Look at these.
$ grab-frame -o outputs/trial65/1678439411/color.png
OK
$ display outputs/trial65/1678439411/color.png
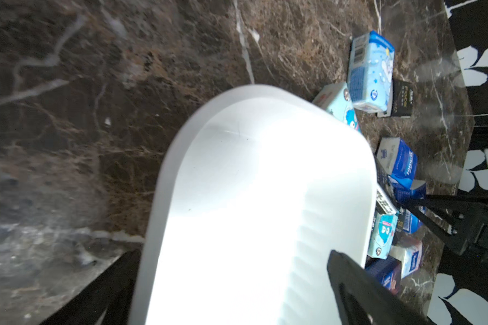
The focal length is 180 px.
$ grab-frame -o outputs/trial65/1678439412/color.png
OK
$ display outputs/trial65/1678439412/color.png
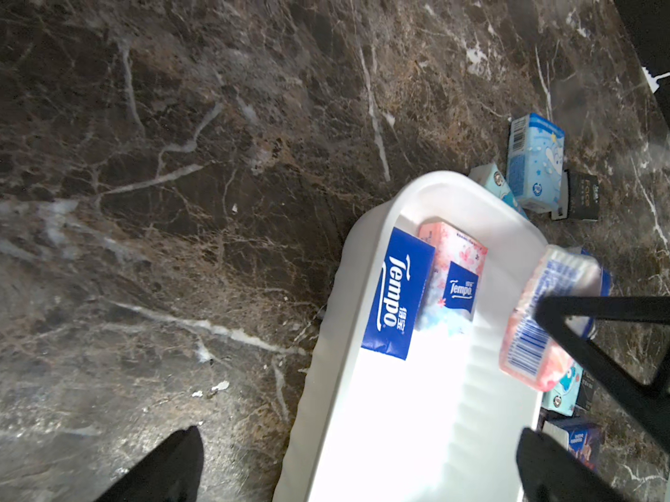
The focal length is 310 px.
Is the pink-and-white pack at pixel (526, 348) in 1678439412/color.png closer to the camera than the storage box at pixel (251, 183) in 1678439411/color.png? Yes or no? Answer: no
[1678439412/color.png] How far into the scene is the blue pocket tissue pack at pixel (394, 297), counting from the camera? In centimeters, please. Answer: 18.8 centimeters
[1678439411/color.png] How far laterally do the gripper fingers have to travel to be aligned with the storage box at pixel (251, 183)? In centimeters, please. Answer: 1.0 centimeters to the right
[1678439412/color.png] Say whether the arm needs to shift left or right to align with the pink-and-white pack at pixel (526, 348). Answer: right
